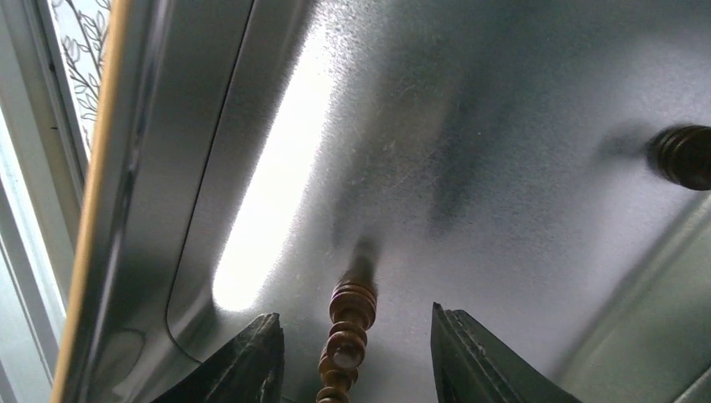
the spot at pixel x=677, y=358 depth value: 0.12 m
the spot at pixel x=592, y=128 depth value: 0.10 m
range to the spot at pixel x=24, y=311: 0.14 m
farther object (the spot at pixel x=246, y=383 | the spot at pixel x=680, y=312): the spot at pixel x=680, y=312
the spot at pixel x=635, y=259 range from camera: 0.11 m
camera depth of the spot at pixel x=52, y=210: 0.13 m
